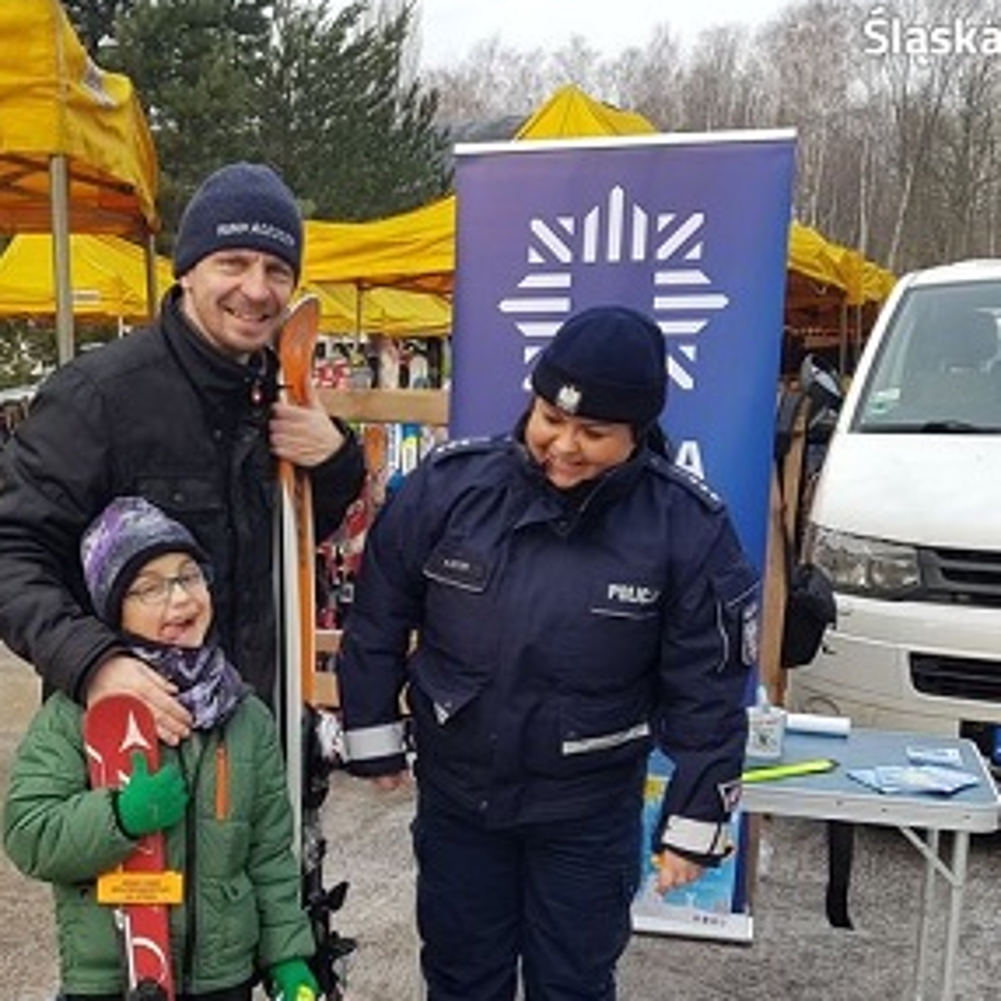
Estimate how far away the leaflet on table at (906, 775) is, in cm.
336.1
